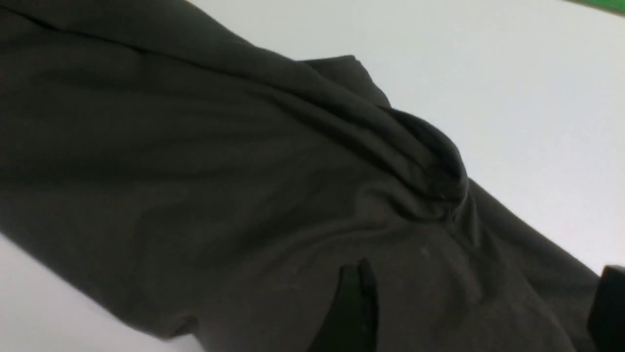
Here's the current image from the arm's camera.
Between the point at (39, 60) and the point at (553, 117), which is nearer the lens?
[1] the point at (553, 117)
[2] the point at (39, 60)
2

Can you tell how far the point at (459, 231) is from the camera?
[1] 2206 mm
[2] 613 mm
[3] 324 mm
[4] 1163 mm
3

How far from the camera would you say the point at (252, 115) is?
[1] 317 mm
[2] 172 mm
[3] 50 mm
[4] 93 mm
1

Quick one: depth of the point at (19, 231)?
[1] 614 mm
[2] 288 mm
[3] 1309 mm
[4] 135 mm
2

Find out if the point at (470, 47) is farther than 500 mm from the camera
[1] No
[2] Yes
1

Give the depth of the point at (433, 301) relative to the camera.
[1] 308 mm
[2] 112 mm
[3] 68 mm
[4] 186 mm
1

